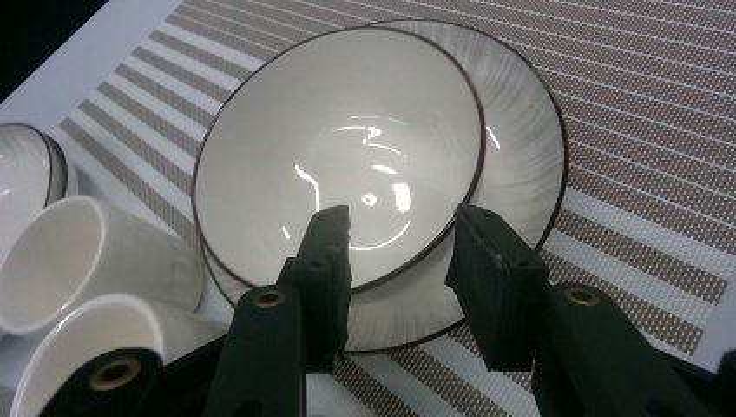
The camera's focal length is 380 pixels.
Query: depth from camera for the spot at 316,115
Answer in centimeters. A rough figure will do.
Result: Approx. 21 cm.
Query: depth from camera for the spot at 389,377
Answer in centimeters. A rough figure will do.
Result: Approx. 17 cm.
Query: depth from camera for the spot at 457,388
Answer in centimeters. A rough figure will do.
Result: Approx. 16 cm.
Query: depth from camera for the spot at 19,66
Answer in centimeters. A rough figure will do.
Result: Approx. 45 cm.
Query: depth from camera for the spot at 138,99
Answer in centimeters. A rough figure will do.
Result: Approx. 31 cm.
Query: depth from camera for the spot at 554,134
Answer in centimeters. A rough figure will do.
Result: Approx. 16 cm.
